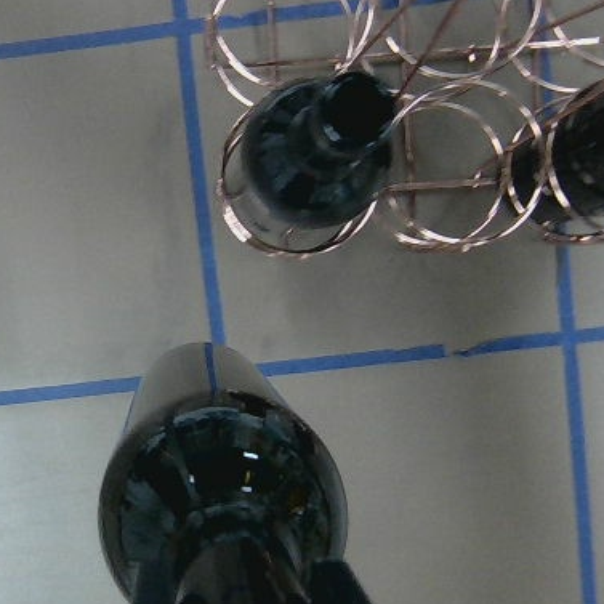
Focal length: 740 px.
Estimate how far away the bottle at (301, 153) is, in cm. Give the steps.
True span ≈ 6.7 cm
Endpoints: (243, 138), (382, 176)
Apparent span = √((382 - 243)² + (176 - 138)²) = 144 px
Depth = focal length · true span / apparent span = 740 · 6.7 / 144 = 34.4 cm
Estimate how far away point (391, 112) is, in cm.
25.5
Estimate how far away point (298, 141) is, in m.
0.323
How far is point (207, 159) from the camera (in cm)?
50.6
